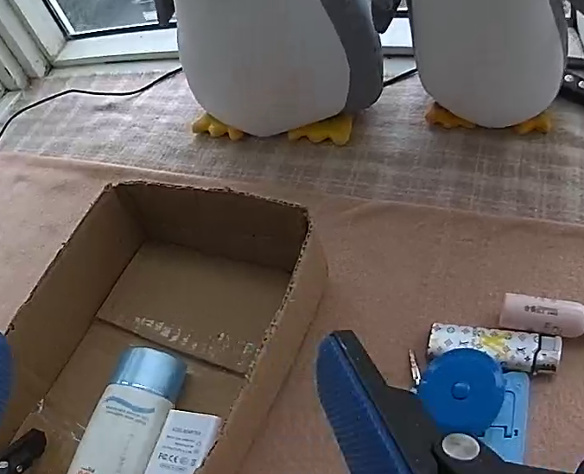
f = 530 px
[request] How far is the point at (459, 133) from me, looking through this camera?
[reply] 16.2 inches.
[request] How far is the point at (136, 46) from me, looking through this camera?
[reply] 23.8 inches.
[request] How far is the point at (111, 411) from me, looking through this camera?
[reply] 11.5 inches.
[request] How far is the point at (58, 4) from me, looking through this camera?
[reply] 24.8 inches.
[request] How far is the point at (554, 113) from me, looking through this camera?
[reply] 15.6 inches.
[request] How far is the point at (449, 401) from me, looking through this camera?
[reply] 10.7 inches.
